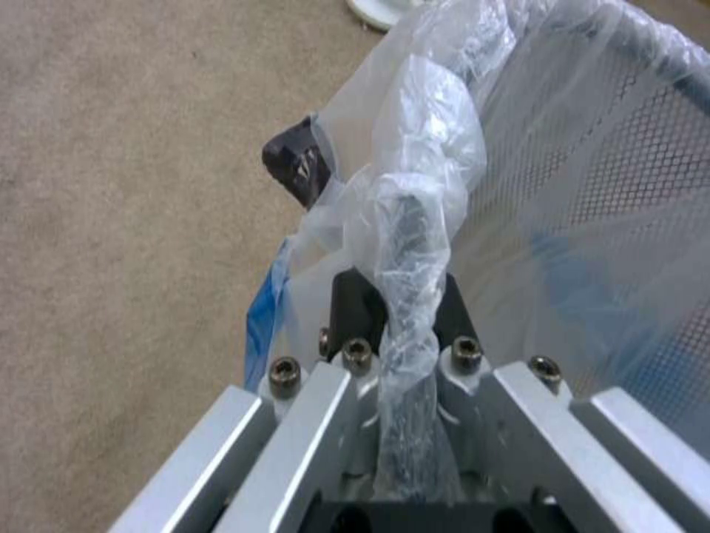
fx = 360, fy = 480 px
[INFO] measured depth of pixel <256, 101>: 568 mm
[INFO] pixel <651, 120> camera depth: 173 mm
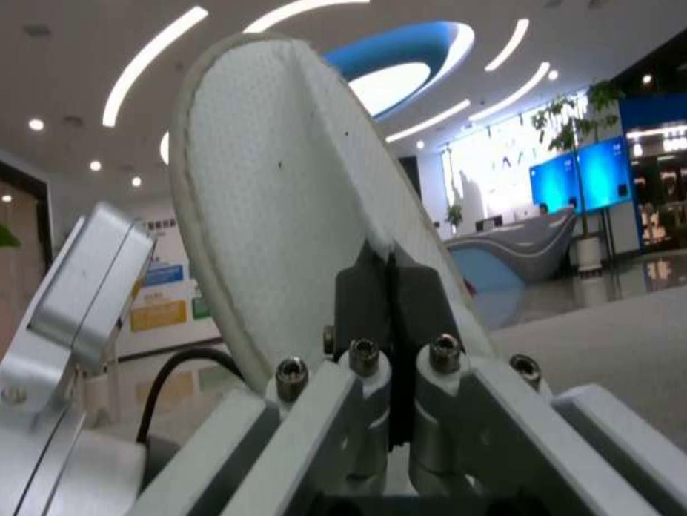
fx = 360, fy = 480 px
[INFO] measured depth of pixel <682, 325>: 2003 mm
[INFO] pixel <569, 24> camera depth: 4053 mm
